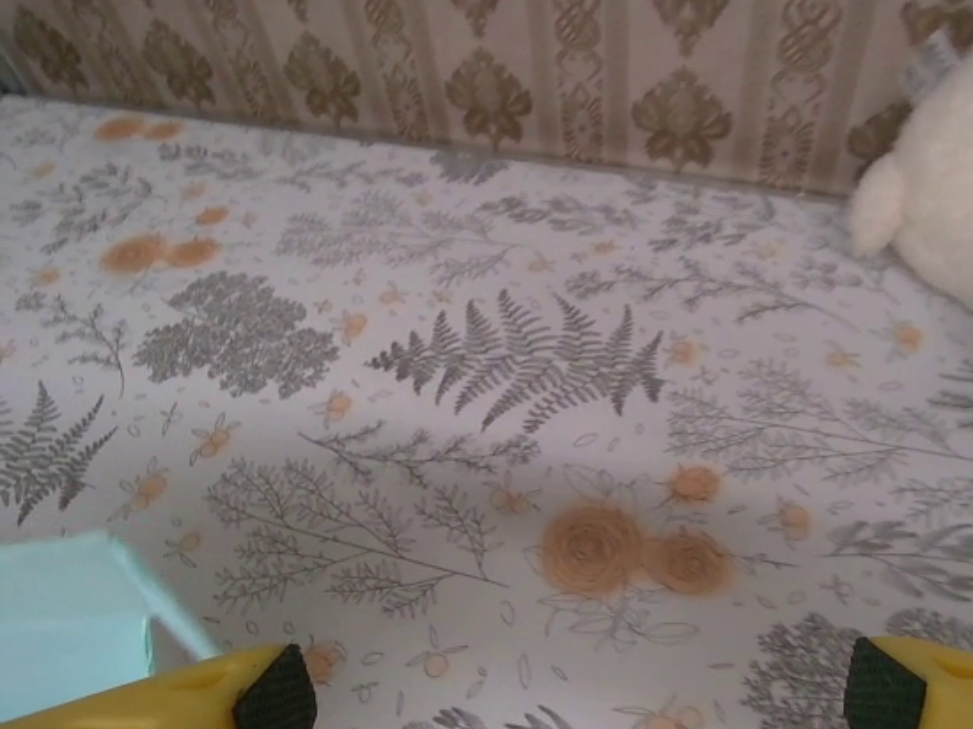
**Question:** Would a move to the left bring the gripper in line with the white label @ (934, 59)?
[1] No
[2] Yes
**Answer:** 1

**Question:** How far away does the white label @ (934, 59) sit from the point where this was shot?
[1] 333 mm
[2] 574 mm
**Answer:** 1

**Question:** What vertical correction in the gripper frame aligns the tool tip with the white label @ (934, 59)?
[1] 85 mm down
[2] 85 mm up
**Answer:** 2

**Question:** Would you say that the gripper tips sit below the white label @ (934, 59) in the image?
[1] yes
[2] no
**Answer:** 1

